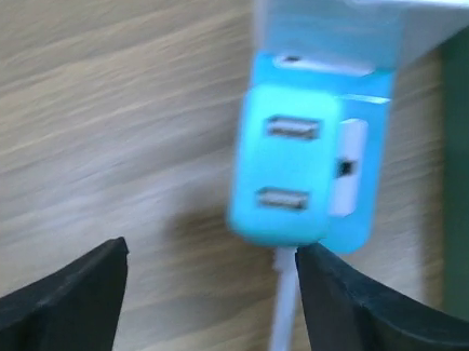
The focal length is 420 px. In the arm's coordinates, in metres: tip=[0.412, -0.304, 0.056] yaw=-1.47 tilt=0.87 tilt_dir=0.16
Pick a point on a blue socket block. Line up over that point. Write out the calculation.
Blue socket block: pixel (363, 97)
Where the gripper would land: (220, 236)
Offset right in the picture ≈ 0.052 m
Offset up in the picture ≈ 0.052 m
Picture right, in the arm's axes = (cos(yaw), sin(yaw)) = (cos(-1.47), sin(-1.47)) = (0.101, -0.995)
Picture up, in the arm's axes = (-sin(yaw), cos(yaw)) = (0.995, 0.101)
Move = offset right · picture right + offset up · picture up = 0.052 · (0.101, -0.995) + 0.052 · (0.995, 0.101) = (0.057, -0.046) m
Target = tip + move = (0.412, -0.304) + (0.057, -0.046) = (0.469, -0.350) m
Distance to move = √(0.057² + (-0.046)²) = 0.073 m
Lined up before moving (within 0.02 m)? 0.073 ≥ 0.02, so no
